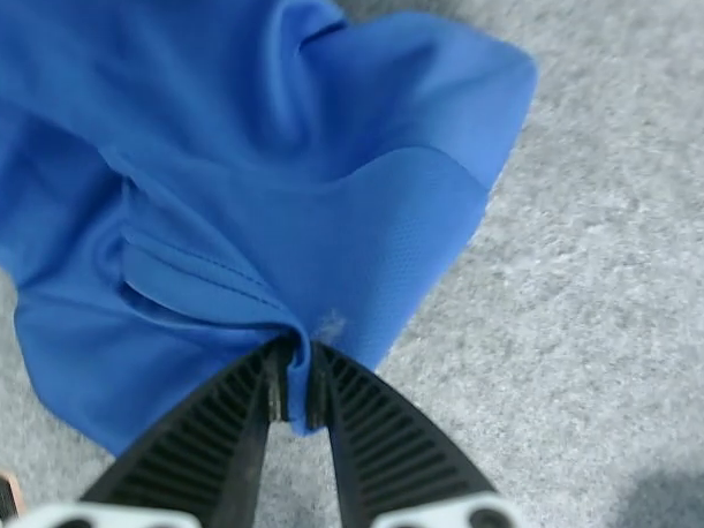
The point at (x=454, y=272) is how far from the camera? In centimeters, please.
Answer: 25.3 centimeters from the camera.
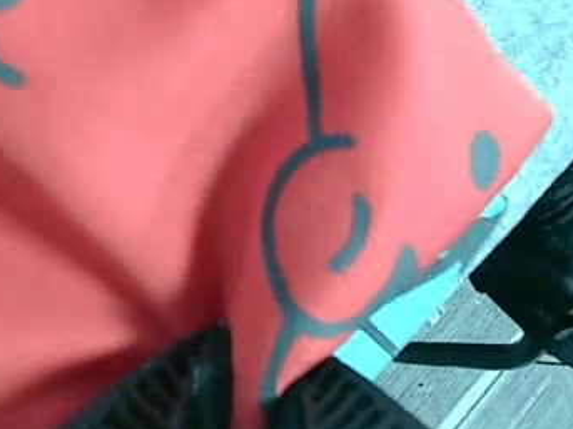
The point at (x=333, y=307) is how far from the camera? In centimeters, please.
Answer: 12.1 centimeters from the camera.
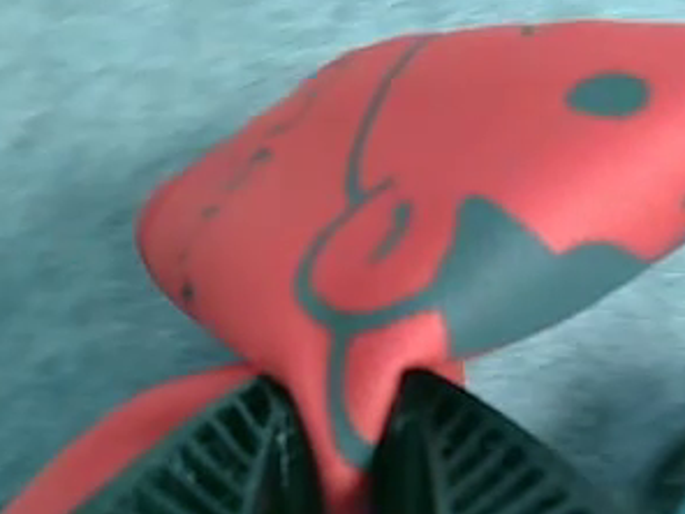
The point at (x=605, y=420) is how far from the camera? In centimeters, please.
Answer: 30.9 centimeters from the camera.
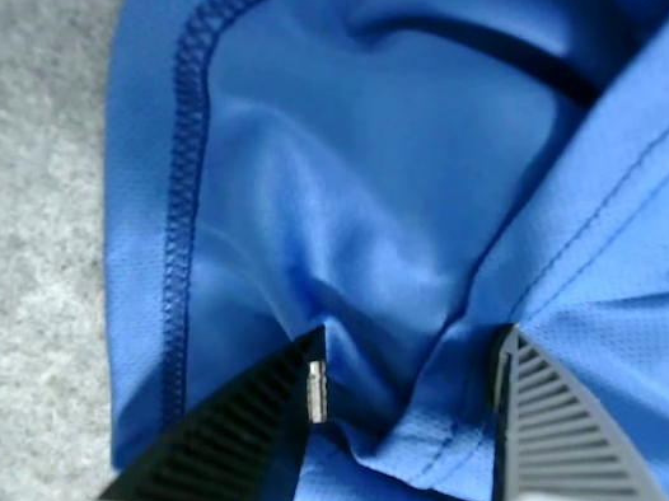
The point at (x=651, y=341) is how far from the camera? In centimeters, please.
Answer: 12.5 centimeters from the camera.
